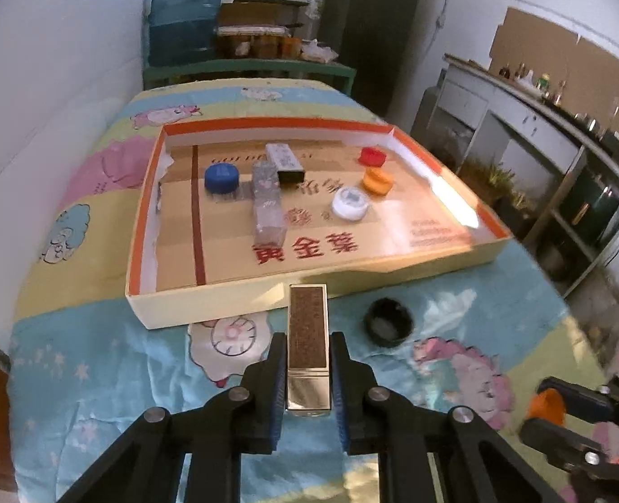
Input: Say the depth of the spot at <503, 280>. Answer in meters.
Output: 0.214 m
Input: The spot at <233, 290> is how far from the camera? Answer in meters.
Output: 0.129 m
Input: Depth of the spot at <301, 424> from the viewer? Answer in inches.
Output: 4.5 in
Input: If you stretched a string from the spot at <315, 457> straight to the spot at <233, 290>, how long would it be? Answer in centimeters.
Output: 9.0 cm
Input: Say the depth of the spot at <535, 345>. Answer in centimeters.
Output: 16.7 cm
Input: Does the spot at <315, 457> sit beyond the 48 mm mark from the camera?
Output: yep
